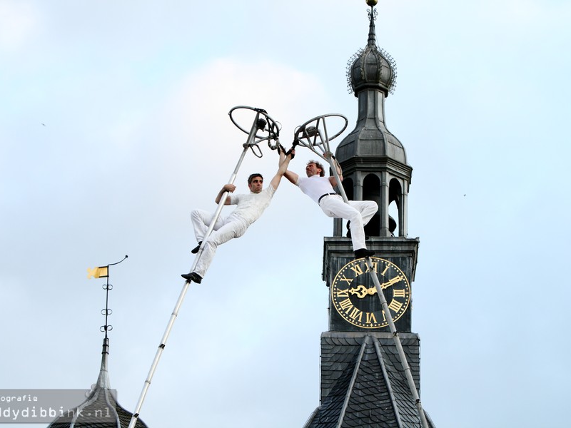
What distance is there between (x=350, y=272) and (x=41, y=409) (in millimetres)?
15422

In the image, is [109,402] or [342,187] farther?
[109,402]

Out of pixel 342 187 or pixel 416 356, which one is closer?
pixel 342 187

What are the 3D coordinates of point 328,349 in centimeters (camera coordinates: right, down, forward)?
(123, 386, 6119)

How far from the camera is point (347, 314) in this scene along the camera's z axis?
61.3 m

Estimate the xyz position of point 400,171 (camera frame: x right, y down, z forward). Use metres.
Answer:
(3.41, -1.26, 63.70)

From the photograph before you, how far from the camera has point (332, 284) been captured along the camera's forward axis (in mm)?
61441

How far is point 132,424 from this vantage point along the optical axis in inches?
1340

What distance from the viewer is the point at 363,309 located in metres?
61.4

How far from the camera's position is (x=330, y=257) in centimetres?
6166

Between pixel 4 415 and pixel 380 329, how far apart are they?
17.7 metres

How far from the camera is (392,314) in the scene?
60.9m

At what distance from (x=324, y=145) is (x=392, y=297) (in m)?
24.9

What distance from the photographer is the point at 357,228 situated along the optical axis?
36128 millimetres

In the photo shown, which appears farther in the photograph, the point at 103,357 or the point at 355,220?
the point at 103,357

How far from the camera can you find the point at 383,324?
6132 cm

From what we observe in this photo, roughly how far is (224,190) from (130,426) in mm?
4426

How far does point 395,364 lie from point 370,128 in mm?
7657

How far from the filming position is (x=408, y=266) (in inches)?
2429

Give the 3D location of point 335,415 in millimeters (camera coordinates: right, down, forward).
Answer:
(1365, 5550, 59316)

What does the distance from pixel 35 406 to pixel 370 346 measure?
604 inches
